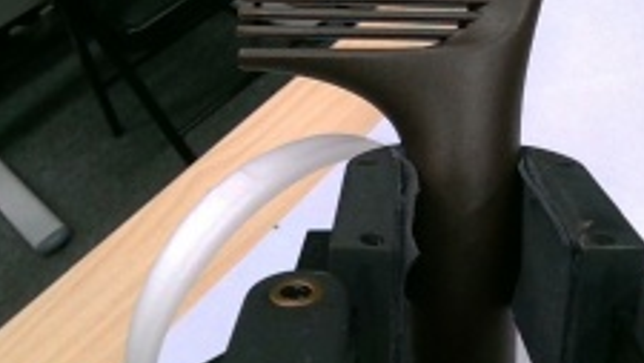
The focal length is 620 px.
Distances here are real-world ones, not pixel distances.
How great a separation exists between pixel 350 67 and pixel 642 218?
217 millimetres

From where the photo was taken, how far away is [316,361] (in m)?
0.062

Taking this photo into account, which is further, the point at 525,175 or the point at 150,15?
the point at 150,15

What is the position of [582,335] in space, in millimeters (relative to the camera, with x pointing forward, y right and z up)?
(74, 33, -20)

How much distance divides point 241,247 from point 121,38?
2.621 ft

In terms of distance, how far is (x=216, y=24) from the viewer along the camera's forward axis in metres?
1.712

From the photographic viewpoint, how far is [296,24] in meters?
0.091

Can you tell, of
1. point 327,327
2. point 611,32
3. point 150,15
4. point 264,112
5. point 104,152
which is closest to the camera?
point 327,327

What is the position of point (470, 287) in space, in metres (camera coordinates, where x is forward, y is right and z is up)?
(0.091, 0.023, -0.016)

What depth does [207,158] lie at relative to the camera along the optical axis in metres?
0.397

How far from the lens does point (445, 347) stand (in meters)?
0.092

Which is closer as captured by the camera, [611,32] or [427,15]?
[427,15]

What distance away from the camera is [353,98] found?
1.275 feet

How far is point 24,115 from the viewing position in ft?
5.582

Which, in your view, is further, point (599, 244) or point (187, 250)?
point (187, 250)

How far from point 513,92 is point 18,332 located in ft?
1.068

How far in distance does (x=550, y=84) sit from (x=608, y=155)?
6.0cm

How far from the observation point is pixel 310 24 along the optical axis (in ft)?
0.299

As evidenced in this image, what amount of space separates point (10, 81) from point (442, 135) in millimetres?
1956

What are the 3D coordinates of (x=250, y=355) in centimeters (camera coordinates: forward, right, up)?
(6.4, -0.7, -1.8)

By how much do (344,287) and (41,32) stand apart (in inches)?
80.71

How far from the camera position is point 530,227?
3.45 inches

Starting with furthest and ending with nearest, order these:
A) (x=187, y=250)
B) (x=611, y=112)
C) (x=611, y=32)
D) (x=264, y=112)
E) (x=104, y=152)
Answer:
(x=104, y=152), (x=264, y=112), (x=611, y=32), (x=611, y=112), (x=187, y=250)
